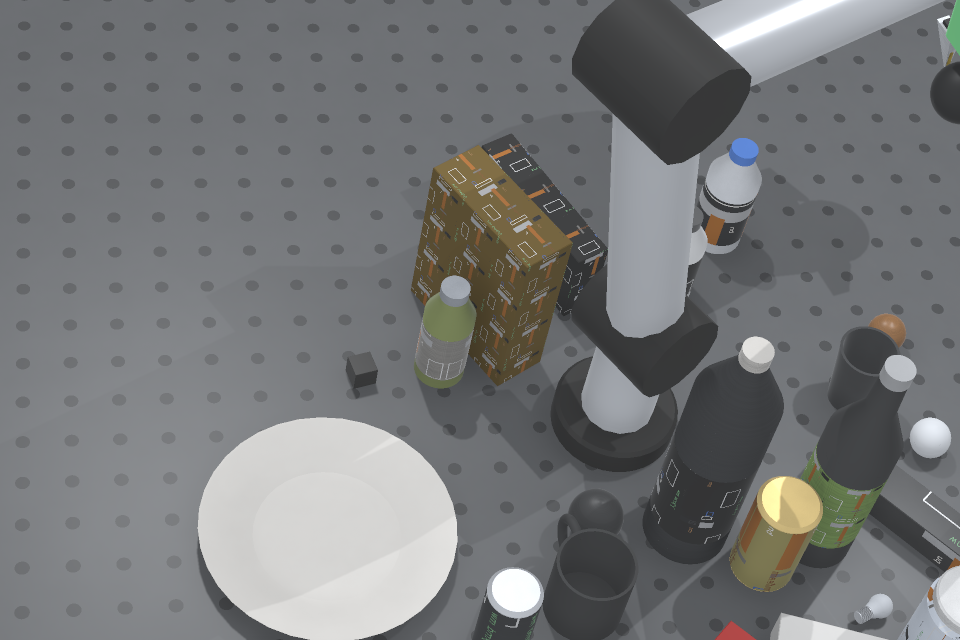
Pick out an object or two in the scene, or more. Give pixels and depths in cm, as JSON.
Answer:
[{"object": "ball", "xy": [930, 437], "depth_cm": 219.5}, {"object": "cube", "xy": [361, 370], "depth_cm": 216.1}]

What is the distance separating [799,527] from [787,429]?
0.236 m

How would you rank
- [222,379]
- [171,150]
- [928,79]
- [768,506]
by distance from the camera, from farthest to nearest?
[928,79]
[171,150]
[222,379]
[768,506]

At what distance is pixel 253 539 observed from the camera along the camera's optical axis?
6.717 feet

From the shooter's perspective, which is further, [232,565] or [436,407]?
[436,407]

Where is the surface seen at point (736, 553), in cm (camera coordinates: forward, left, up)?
(208.5, -25.7, -23.4)

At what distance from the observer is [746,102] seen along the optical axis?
2.507m

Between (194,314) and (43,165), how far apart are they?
261 millimetres

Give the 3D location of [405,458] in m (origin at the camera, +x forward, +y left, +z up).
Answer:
(2.111, 0.076, -0.141)

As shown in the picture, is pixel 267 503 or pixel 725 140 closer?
pixel 267 503

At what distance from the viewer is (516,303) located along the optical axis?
6.858 ft

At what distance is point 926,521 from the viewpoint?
2129 mm

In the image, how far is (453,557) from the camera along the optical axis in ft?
6.709

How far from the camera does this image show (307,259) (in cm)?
227.1

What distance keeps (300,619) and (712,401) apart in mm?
446

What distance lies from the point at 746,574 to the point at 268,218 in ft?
2.158

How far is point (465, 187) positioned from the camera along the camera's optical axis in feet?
6.864

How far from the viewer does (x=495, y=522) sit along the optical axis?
2.103 metres
